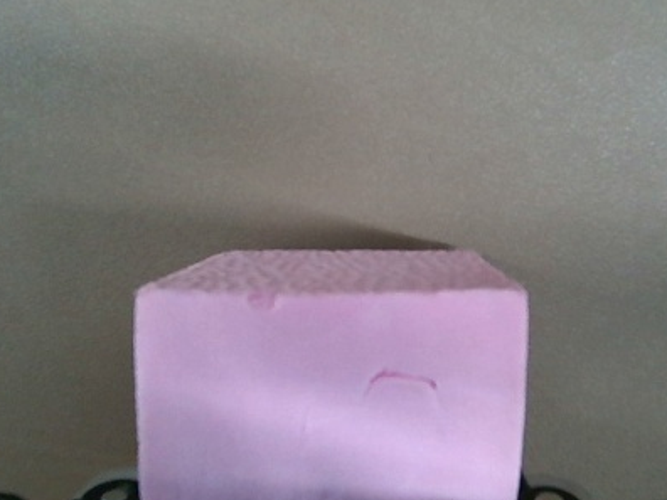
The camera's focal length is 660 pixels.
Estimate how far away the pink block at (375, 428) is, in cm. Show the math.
True size ≈ 5.8 cm
Edge pixels: (138, 428), (521, 428)
Size in the image = 521 - 138 = 383 px
Distance = focal length × true size / size in the image = 660 × 5.8 / 383 = 10.0 cm
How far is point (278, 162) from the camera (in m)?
0.156
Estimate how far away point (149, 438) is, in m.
0.098
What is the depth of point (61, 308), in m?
0.158
